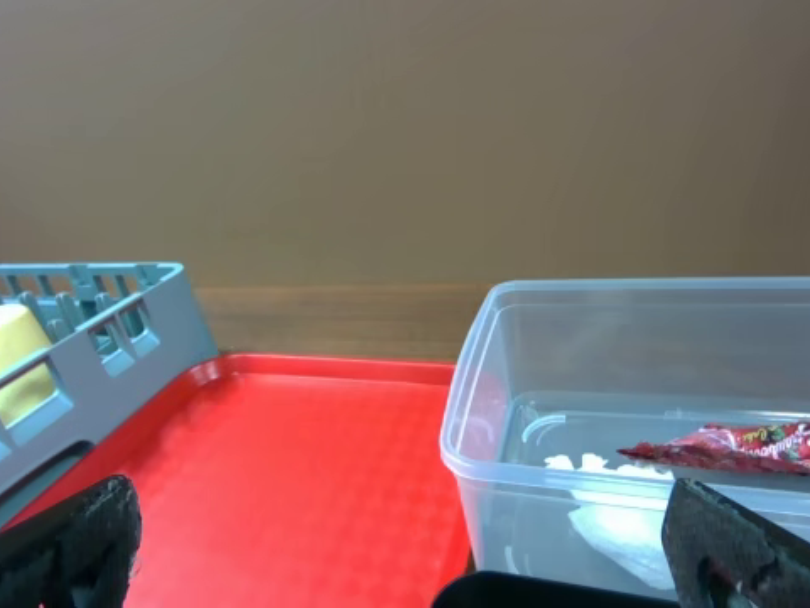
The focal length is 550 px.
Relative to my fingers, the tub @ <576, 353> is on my right.
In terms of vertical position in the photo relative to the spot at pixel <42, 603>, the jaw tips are further up.
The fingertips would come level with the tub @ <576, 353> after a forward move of 25.4 centimetres.
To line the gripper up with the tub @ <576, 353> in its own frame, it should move 11.7 centimetres to the right and 11.6 centimetres down.
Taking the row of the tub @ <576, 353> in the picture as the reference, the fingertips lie below it.
